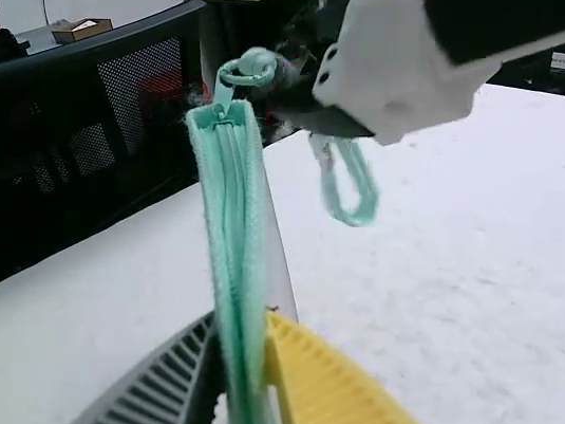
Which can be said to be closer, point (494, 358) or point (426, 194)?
point (494, 358)

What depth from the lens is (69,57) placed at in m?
0.532

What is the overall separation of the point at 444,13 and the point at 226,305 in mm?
107

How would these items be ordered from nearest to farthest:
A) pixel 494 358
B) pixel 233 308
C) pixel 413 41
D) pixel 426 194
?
pixel 233 308
pixel 413 41
pixel 494 358
pixel 426 194

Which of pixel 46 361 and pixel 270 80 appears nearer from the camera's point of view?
pixel 270 80

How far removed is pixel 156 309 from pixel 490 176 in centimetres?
36.7

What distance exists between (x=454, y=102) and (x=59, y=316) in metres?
0.406

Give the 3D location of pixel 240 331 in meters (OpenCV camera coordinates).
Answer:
(-0.011, 0.032, 0.125)

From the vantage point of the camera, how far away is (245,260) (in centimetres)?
13.4

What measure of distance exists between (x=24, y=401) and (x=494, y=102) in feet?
2.131

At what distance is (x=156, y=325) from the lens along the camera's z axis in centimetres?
40.8

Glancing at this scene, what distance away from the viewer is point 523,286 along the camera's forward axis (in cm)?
37.5

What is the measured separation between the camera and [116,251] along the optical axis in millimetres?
514

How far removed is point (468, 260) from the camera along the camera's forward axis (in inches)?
16.07

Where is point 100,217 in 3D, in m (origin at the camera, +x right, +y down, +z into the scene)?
(-0.259, 0.008, 0.671)

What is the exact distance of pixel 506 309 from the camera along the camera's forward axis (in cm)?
35.8

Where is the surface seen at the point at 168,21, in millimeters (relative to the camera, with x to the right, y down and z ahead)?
(-140, -233, 590)

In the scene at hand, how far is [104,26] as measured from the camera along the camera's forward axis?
1732mm

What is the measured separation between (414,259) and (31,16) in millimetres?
2175

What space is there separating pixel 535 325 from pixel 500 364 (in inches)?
1.84

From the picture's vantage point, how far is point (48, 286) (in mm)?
481

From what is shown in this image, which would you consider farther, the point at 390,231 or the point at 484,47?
the point at 390,231

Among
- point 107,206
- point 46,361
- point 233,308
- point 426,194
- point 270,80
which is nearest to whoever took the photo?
point 233,308
